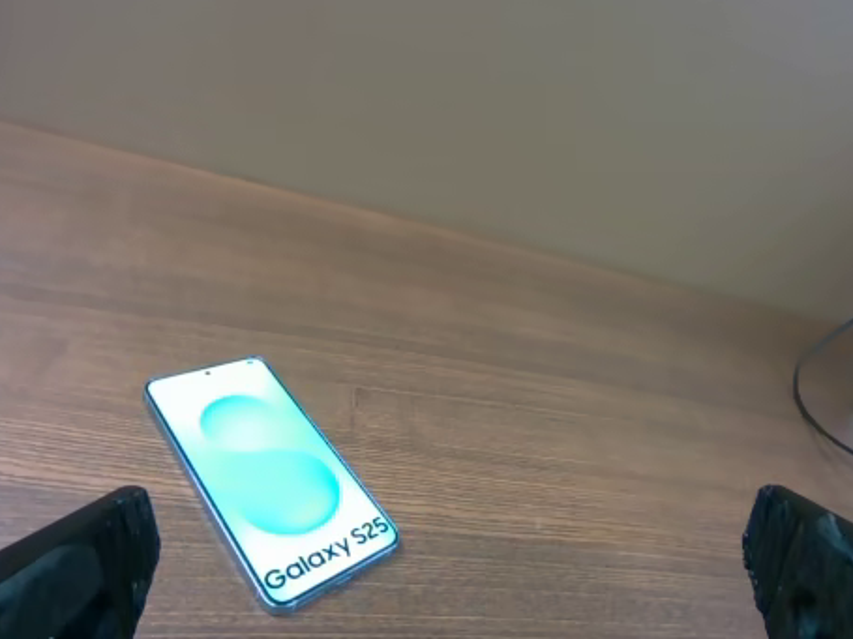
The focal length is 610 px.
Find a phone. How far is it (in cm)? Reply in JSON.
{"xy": [308, 527], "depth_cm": 27.8}
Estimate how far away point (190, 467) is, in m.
0.287
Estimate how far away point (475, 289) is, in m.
0.550
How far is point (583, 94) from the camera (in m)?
0.593
